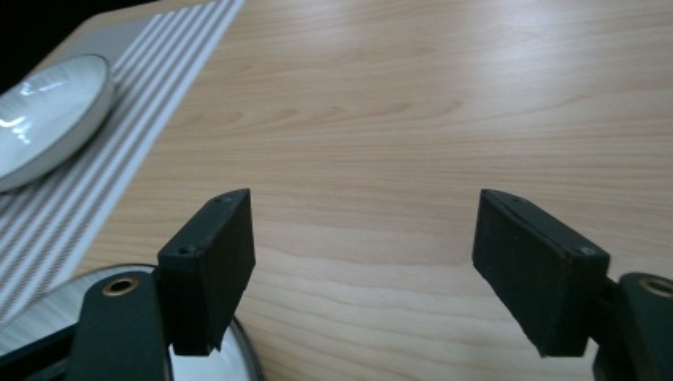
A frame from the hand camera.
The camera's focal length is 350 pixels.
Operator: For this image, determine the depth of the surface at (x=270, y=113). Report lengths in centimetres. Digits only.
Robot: 26.9
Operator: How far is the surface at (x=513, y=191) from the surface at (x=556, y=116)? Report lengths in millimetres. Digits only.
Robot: 56
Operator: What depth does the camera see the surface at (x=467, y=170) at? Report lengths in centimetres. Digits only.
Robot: 18.9
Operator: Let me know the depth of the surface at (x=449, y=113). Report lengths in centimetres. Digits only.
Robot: 21.5
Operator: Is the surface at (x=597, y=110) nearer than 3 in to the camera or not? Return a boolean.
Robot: False
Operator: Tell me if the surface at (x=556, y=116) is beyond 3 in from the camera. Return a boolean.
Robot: True
